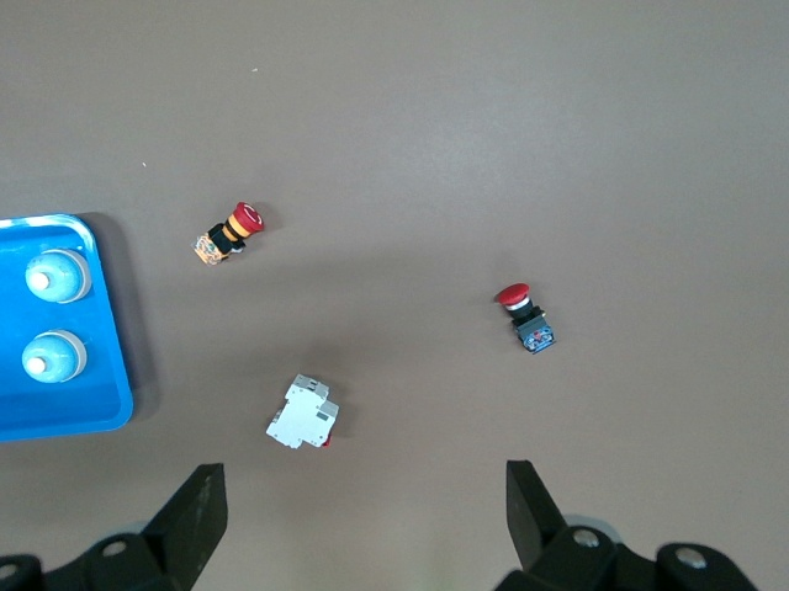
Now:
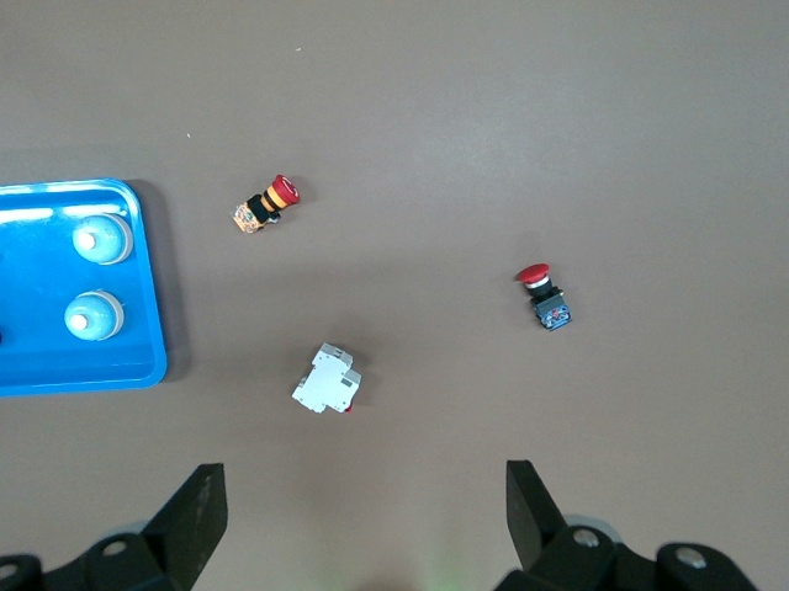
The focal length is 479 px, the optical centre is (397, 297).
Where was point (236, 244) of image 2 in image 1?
[199, 276]
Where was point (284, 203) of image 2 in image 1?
[246, 232]
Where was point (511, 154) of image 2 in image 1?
[483, 170]
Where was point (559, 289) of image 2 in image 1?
[540, 310]
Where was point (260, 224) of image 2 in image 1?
[223, 255]
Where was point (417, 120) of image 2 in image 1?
[383, 138]
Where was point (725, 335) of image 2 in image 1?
[716, 349]
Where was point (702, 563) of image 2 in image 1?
on the gripper
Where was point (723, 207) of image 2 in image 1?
[708, 217]
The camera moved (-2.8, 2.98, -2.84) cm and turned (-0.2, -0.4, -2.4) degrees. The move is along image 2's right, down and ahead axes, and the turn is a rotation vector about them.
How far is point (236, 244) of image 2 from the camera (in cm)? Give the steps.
Match in image 1: (199, 276)
Lens distortion: small
Corrected for the turn = (199, 276) rotated by (0.2, 0.4, 2.4) degrees = (204, 266)
Disparity in x = 204 − 236 = -32 px
Pixels from centre = 204 − 397 = -193 px
Depth = (focal length × move right − pixels from centre × move ahead) / disparity = (479 × (-2.8) − (-193) × (-2.84)) / (-32) = (-1341.2 − 548.12) / (-32) = -1889.32 / (-32) = 59.0 cm
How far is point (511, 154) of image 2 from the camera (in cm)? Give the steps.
Match in image 1: (483, 170)
Lens distortion: small
Corrected for the turn = (483, 170) rotated by (0.2, 0.4, 2.4) degrees = (492, 172)
Disparity in x = 492 − 511 = -19 px
Pixels from centre = 492 − 397 = 95 px
Depth = (focal length × move right − pixels from centre × move ahead) / disparity = (479 × (-2.8) − 95 × (-2.84)) / (-19) = (-1341.2 − (-269.8)) / (-19) = -1071.4 / (-19) = 56.4 cm
